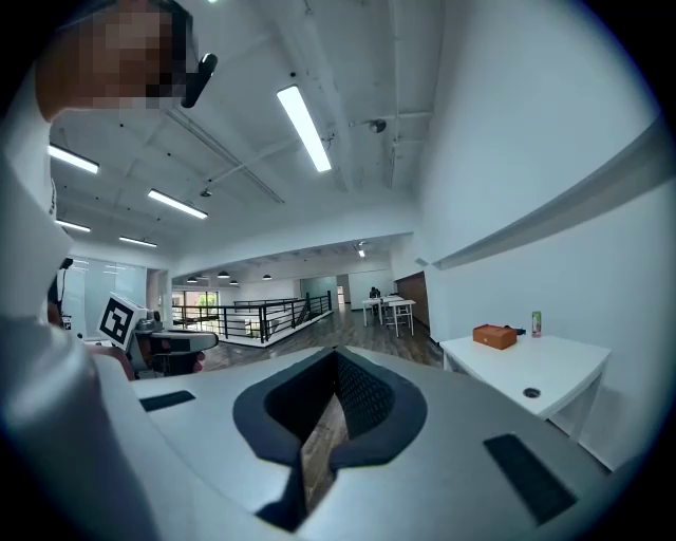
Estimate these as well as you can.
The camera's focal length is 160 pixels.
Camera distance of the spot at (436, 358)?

From the lens, the spot at (436, 358) is about 1.97 m away.

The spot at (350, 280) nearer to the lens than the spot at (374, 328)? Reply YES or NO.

NO

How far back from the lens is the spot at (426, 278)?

The spot at (426, 278) is at a depth of 2.82 m.

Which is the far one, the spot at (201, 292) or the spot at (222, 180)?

Of the spot at (201, 292) and the spot at (222, 180), the camera is farther from the spot at (201, 292).

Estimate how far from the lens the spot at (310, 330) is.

In camera coordinates, the spot at (310, 330) has a depth of 4.88 m.

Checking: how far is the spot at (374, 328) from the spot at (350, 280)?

The Euclidean distance from the spot at (374, 328) to the spot at (350, 280) measures 1.91 m.

